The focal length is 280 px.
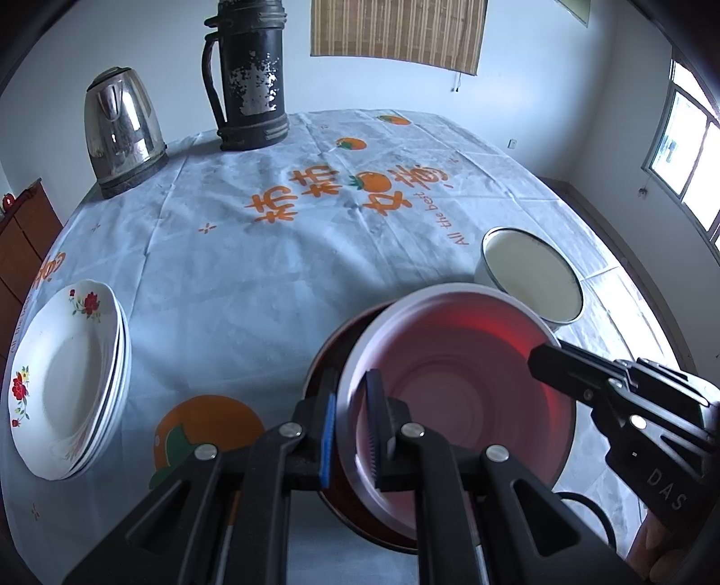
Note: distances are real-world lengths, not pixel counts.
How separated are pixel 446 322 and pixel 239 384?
0.14m

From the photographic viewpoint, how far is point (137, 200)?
312mm

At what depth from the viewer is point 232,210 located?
28.5 centimetres

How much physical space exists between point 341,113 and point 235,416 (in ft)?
2.23

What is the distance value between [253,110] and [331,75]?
139.1cm

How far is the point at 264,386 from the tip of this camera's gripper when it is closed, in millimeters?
73

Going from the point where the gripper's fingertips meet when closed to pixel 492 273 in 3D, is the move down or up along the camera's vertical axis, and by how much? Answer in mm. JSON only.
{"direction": "up", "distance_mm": 59}

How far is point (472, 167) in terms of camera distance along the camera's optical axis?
40.4 centimetres

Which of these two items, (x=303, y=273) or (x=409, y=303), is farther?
(x=303, y=273)

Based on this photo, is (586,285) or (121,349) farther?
(586,285)

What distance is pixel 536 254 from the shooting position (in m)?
0.22

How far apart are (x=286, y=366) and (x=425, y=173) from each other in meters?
0.34

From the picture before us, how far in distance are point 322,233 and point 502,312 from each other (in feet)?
0.62

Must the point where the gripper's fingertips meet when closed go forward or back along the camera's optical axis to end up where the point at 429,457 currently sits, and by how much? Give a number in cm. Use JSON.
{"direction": "back", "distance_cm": 6.7}

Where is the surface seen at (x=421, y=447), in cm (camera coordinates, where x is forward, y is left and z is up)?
(6.8, -1.9, -3.9)

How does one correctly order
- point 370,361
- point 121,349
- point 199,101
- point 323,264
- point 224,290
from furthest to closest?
point 199,101 > point 323,264 > point 224,290 > point 121,349 > point 370,361

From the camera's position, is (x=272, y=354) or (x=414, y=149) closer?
(x=272, y=354)

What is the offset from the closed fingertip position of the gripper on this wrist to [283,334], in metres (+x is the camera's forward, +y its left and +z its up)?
(0.065, 0.050, 0.015)

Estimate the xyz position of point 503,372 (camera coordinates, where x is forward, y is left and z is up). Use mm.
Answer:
(134, -84, -36)

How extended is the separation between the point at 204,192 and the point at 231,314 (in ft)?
0.73

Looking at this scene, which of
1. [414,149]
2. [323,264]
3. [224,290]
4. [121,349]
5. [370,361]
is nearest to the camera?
[370,361]

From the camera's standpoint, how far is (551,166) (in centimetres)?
210.8

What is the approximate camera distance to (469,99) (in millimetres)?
1478

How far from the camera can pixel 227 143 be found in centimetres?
39.5

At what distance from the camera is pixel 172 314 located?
0.20 m

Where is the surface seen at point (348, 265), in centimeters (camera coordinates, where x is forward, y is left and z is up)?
(24.0, 0.3, 3.7)

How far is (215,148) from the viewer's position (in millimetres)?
412
